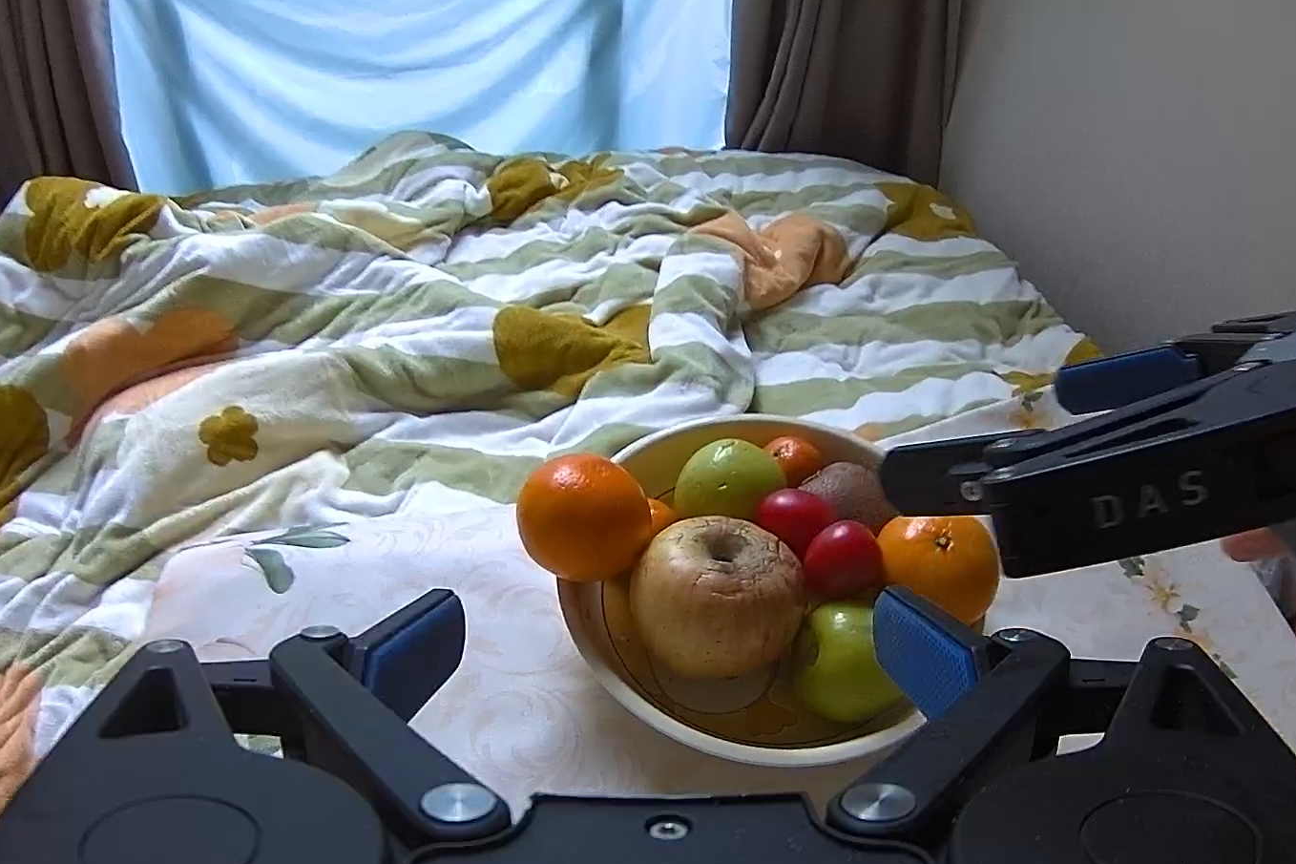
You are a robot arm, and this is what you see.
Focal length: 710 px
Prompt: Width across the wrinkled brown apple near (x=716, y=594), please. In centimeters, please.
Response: 6.7 centimeters

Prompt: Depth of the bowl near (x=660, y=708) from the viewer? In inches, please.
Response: 10.8 inches

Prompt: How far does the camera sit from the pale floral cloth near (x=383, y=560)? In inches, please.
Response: 13.2 inches

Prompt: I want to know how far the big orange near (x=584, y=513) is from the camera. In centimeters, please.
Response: 27.3 centimeters

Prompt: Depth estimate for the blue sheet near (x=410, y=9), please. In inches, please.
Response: 44.1 inches

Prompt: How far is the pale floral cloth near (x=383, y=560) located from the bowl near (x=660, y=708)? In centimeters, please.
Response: 16.0 centimeters

